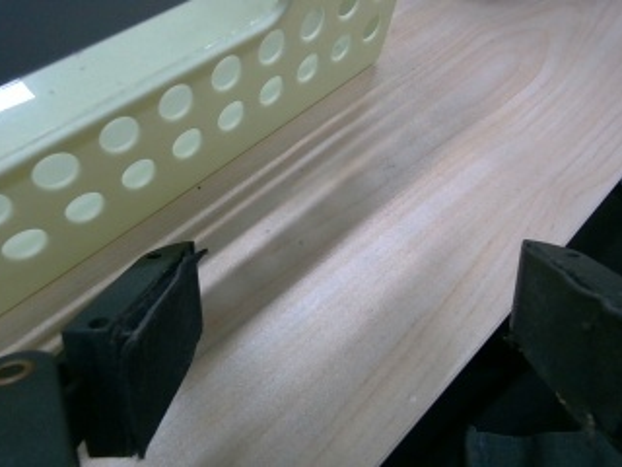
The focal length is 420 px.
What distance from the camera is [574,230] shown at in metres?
0.137

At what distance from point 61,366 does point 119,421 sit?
0.012 m

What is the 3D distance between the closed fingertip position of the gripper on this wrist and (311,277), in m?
0.017

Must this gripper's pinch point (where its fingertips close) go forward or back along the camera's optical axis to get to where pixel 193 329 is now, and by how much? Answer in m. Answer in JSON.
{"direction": "back", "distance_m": 0.021}

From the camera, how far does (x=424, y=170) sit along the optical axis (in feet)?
0.473

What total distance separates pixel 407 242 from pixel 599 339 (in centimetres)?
6.9

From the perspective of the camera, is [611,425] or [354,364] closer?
[611,425]

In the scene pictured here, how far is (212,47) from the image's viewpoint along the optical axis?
0.316 ft

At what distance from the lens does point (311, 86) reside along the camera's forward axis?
0.465 feet

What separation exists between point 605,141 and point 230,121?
0.459 ft

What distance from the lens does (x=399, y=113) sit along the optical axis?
0.156 m

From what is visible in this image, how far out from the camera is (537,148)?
0.499 feet

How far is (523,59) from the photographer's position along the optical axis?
17.4 cm

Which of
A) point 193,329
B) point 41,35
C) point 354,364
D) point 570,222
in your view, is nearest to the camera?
point 41,35

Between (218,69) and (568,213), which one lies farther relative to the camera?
(568,213)

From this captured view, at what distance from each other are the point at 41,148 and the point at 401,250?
0.095 m

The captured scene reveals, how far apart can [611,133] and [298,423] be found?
157 millimetres

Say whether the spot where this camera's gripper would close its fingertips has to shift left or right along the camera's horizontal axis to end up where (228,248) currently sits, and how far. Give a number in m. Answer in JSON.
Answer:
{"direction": "left", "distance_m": 0.038}

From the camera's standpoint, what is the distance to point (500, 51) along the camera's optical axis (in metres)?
0.176

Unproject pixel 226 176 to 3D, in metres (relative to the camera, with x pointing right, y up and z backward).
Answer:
(-0.027, 0.019, -0.138)

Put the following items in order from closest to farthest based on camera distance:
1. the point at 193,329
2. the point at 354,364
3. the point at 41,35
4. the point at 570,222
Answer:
the point at 41,35, the point at 193,329, the point at 354,364, the point at 570,222

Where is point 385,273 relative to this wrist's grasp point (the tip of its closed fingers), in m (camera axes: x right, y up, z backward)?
(0.009, -0.004, -0.013)

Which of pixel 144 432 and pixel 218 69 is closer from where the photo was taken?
pixel 144 432

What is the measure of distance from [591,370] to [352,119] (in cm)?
11.1

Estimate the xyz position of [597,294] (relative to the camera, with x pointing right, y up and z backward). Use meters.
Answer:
(0.046, -0.010, -0.066)

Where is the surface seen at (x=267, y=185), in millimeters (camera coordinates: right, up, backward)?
(-14, 15, -137)

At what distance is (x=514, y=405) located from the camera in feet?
0.702
